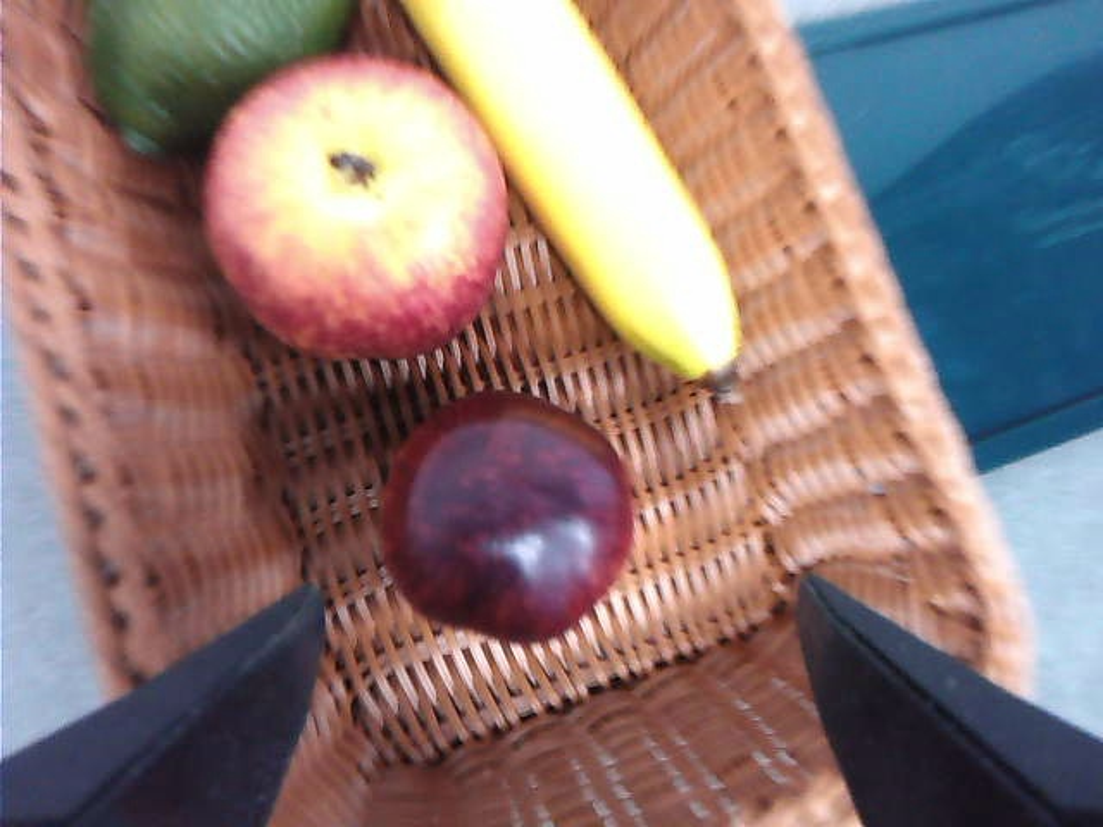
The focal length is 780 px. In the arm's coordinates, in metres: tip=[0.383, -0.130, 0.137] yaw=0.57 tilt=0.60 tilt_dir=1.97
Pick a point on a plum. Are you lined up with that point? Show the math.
Plum: pixel (509, 514)
Spot straight below the gripper: (544, 602)
Gap right in the image: about -0.008 m
Gap up in the image: about 0.018 m
Image right, in the arm's axes = (cos(yaw), sin(yaw)) = (cos(0.57), sin(0.57)) = (0.842, 0.540)
Image up, in the arm's axes = (-sin(yaw), cos(yaw)) = (-0.540, 0.842)
Move = gap right * image right + gap up * image up = -0.008 * (0.842, 0.540) + 0.018 * (-0.540, 0.842) = (-0.016, 0.011) m
Goal = tip + move = (0.383, -0.130) + (-0.016, 0.011) = (0.367, -0.119) m
Length of the move = sqrt((-0.016)^2 + 0.011^2) = 0.019 m
Lined up (within 0.02 m)? 0.019 < 0.02, so yes
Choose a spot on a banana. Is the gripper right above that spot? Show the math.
Banana: pixel (578, 164)
Spot straight below the gripper: (544, 602)
Gap right in the image: about 0.009 m
Gap up in the image: about 0.110 m
Image right, in the arm's axes = (cos(yaw), sin(yaw)) = (cos(0.57), sin(0.57)) = (0.842, 0.540)
Image up, in the arm's axes = (-sin(yaw), cos(yaw)) = (-0.540, 0.842)
Move = gap right * image right + gap up * image up = 0.009 * (0.842, 0.540) + 0.110 * (-0.540, 0.842) = (-0.052, 0.097) m
Goal = tip + move = (0.383, -0.130) + (-0.052, 0.097) = (0.331, -0.033) m
Length of the move = sqrt((-0.052)^2 + 0.097^2) = 0.110 m
Lined up (within 0.02 m)? 0.110 >= 0.02, so no
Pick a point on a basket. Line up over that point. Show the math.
Basket: pixel (862, 448)
Spot straight below the gripper: (544, 602)
Gap right in the image: about 0.084 m
Gap up in the image: about 0.038 m
Image right, in the arm's axes = (cos(yaw), sin(yaw)) = (cos(0.57), sin(0.57)) = (0.842, 0.540)
Image up, in the arm's axes = (-sin(yaw), cos(yaw)) = (-0.540, 0.842)
Move = gap right * image right + gap up * image up = 0.084 * (0.842, 0.540) + 0.038 * (-0.540, 0.842) = (0.050, 0.077) m
Goal = tip + move = (0.383, -0.130) + (0.050, 0.077) = (0.433, -0.053) m
Length of the move = sqrt(0.050^2 + 0.077^2) = 0.092 m
Lined up already (within 0.02 m)? 0.092 >= 0.02, so no
